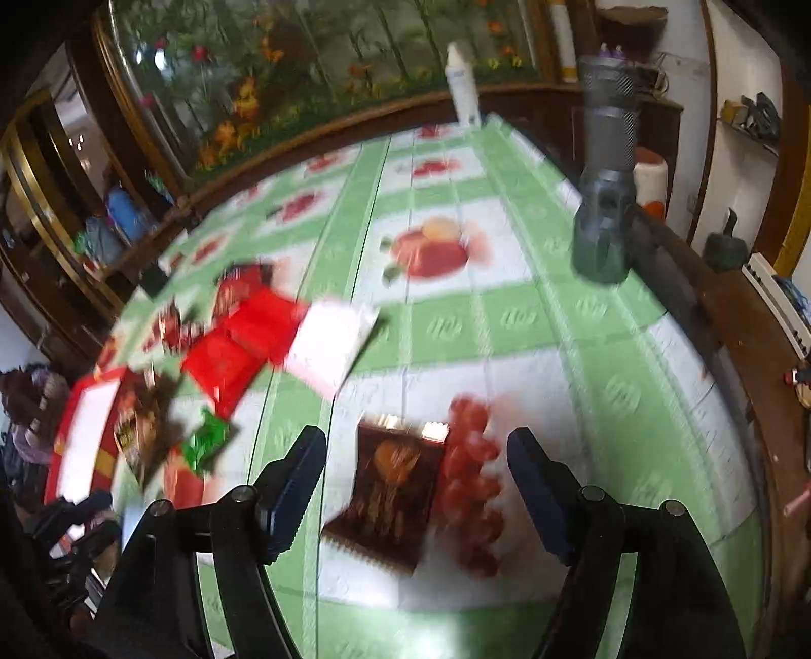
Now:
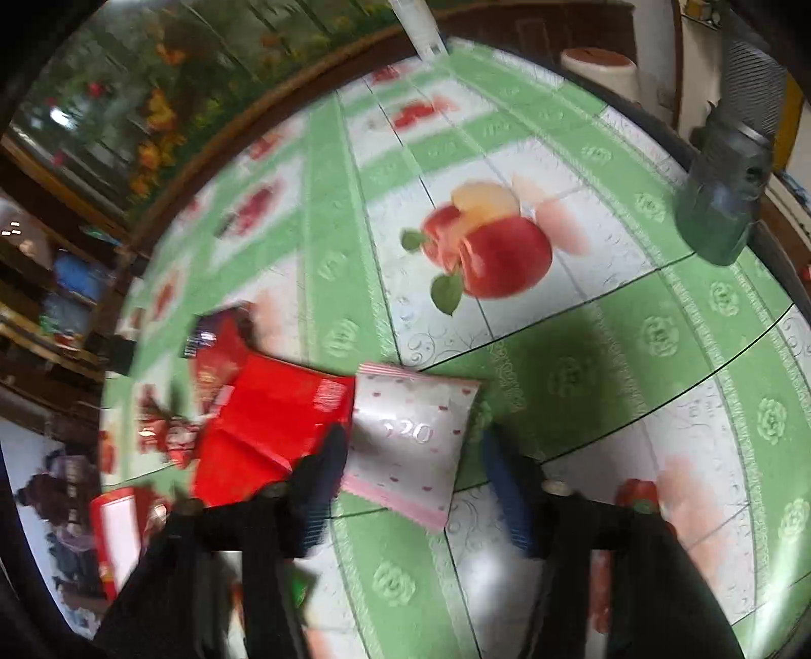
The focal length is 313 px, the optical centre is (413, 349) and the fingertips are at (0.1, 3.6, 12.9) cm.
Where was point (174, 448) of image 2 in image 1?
[181, 338]
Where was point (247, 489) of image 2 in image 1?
[225, 366]
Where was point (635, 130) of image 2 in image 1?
[576, 198]
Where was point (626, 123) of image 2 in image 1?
[571, 194]
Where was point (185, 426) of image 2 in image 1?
[196, 326]
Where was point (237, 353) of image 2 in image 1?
[254, 286]
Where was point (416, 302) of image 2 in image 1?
[372, 279]
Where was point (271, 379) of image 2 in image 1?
[271, 305]
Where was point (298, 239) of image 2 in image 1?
[320, 232]
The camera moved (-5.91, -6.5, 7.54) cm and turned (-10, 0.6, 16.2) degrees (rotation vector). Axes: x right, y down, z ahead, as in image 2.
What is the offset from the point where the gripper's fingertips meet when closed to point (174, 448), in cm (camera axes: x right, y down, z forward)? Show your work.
Match in image 1: (181, 338)
Lens distortion: too large to triangulate
Estimated depth ≈ 17.8 cm
Right of the camera ≈ -18.3 cm
Down from the camera ≈ 7.6 cm
From the fingertips = (right, down, depth) - fingertips = (-18.3, 7.6, 17.8) - (0.1, 3.6, 12.9) = (-18.4, 4.0, 4.9) cm
Would the fingertips close on that exact spot? no
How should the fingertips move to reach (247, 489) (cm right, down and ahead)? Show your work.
Match in image 1: (225, 366)
Lens distortion: too large to triangulate
Estimated depth ≈ 14.7 cm
Right of the camera ≈ -9.5 cm
Down from the camera ≈ 8.0 cm
From the fingertips = (right, down, depth) - fingertips = (-9.5, 8.0, 14.7) - (0.1, 3.6, 12.9) = (-9.6, 4.4, 1.8) cm
Would the fingertips close on that exact spot? no
